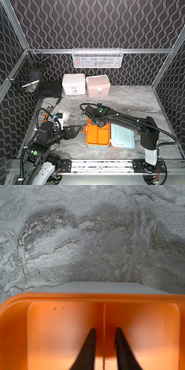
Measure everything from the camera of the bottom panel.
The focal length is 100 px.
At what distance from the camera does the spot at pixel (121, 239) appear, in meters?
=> About 0.194m.
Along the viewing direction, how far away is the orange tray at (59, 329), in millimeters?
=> About 108mm.
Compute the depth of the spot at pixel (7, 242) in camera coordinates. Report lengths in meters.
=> About 0.222m.
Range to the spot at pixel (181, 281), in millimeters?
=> About 182mm.
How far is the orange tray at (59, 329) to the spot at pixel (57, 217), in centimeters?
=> About 18.7cm.
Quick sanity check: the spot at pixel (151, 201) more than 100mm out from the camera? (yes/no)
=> Yes.
